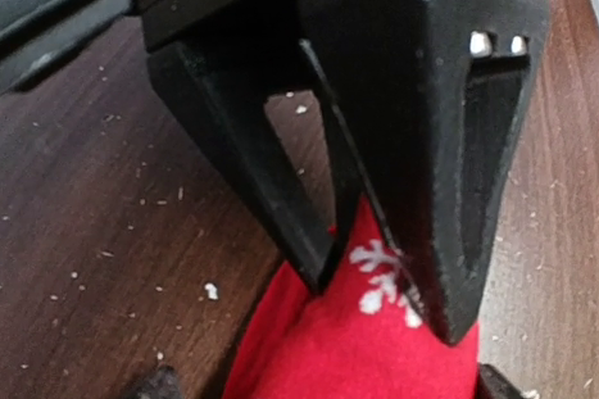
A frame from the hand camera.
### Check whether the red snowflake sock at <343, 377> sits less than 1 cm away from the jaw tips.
No.

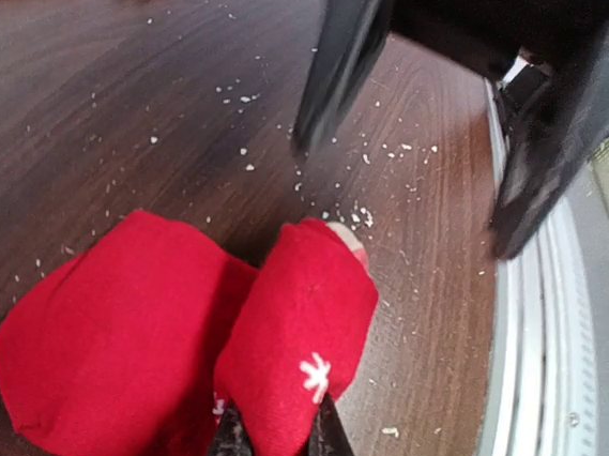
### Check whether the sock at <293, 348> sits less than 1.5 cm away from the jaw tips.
No.

